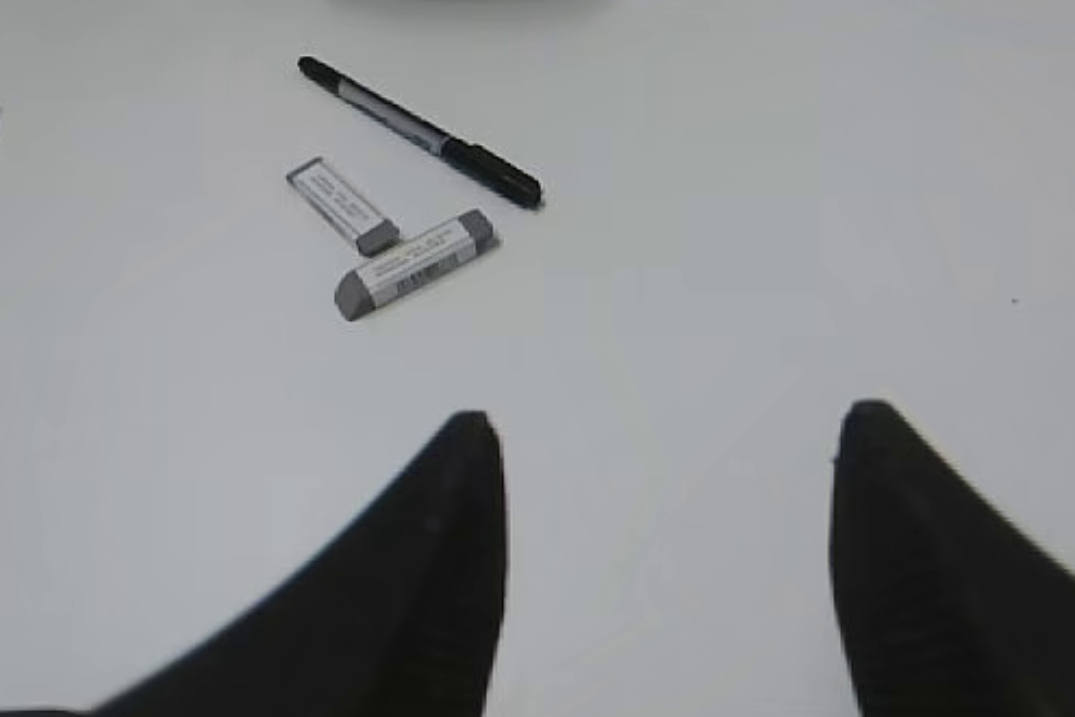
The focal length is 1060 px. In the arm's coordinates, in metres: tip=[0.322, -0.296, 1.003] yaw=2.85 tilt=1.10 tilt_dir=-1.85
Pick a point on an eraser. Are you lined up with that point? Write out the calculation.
Eraser: pixel (444, 248)
Spot straight below the gripper: below the image
Error right in the image ≈ -0.090 m
Error up in the image ≈ 0.209 m
Image right, in the arm's axes = (cos(yaw), sin(yaw)) = (cos(2.85), sin(2.85)) = (-0.958, 0.287)
Image up, in the arm's axes = (-sin(yaw), cos(yaw)) = (-0.287, -0.958)
Move = error right × image right + error up × image up = -0.090 × (-0.958, 0.287) + 0.209 × (-0.287, -0.958) = (0.026, -0.226) m
Target = tip + move = (0.322, -0.296) + (0.026, -0.226) = (0.348, -0.522) m
Distance to move = √(0.026² + (-0.226)²) = 0.227 m
Lined up (within 0.02 m)? 0.227 ≥ 0.02, so no
